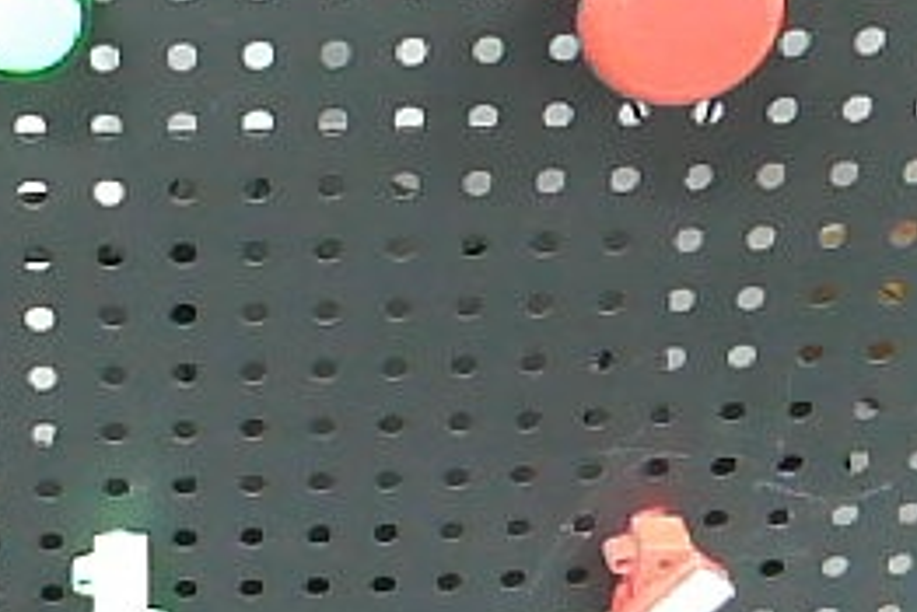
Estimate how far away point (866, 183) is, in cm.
37.5
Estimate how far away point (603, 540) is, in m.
0.41
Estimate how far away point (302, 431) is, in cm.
39.3
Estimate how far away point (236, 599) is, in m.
0.42
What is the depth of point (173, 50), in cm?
35.1
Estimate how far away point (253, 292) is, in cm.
37.8
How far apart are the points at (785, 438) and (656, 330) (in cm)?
4.9
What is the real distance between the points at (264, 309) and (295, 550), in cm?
6.8
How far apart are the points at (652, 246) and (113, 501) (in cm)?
13.7
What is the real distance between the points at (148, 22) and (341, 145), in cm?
4.9
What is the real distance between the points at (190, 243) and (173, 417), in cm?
4.6
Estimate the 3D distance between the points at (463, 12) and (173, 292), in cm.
8.8
